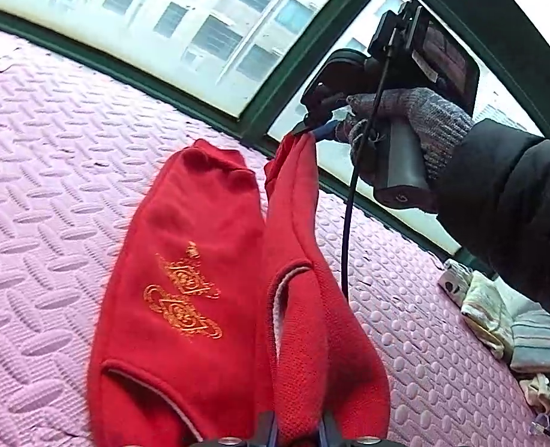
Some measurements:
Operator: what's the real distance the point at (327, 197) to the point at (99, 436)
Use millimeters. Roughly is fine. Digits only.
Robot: 631
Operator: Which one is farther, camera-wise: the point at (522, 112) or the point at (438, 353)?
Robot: point at (522, 112)
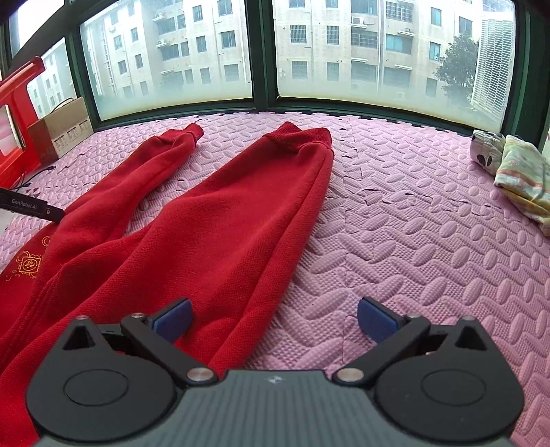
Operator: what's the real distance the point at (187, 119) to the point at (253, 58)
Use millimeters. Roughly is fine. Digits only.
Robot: 192
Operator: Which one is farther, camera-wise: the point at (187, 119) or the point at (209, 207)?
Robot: point at (187, 119)
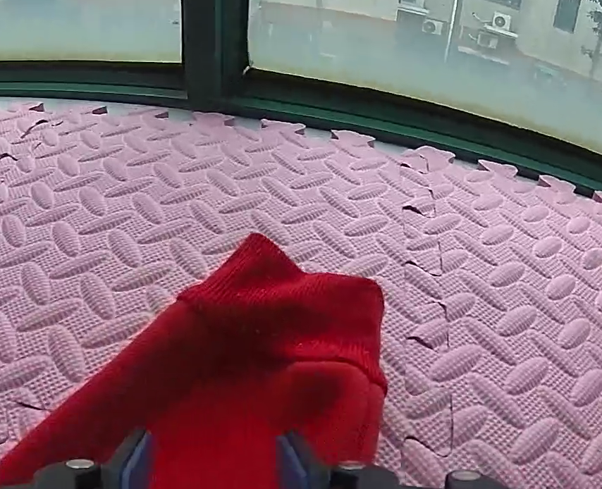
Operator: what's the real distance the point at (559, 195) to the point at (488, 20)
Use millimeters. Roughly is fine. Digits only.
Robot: 151
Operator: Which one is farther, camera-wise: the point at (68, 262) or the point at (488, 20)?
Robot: point at (488, 20)
